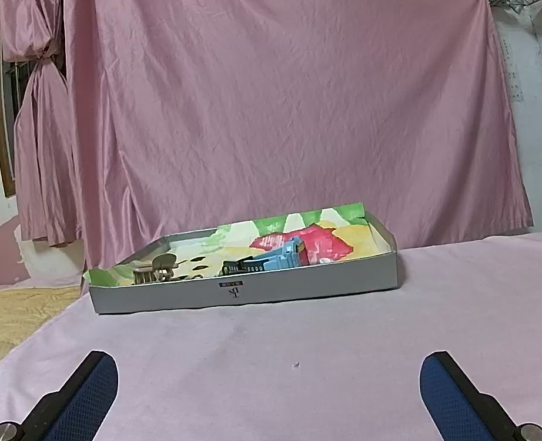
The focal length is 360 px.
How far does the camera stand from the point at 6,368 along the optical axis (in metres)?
0.27

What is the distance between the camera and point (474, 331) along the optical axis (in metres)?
0.24

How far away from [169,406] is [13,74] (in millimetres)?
2116

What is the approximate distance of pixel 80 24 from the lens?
3.611 feet

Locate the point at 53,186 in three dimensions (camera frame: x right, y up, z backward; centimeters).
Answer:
(-98.3, 17.1, -142.9)

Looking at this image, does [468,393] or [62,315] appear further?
[62,315]

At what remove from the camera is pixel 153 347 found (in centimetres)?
29.5

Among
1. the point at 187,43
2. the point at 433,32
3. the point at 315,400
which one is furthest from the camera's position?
the point at 187,43

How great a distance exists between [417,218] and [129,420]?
107.7 centimetres

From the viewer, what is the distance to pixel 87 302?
16.83 inches

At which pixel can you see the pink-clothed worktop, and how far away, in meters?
(322, 385), 0.216 meters

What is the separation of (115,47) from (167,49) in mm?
199

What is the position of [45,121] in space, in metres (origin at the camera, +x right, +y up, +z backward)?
(-1.051, 0.487, -1.418)

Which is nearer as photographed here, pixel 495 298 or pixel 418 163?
pixel 495 298

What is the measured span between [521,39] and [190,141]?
1.34m

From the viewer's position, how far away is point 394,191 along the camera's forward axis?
44.23 inches

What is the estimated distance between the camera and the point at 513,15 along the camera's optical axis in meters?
1.02

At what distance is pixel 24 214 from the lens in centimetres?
152.6
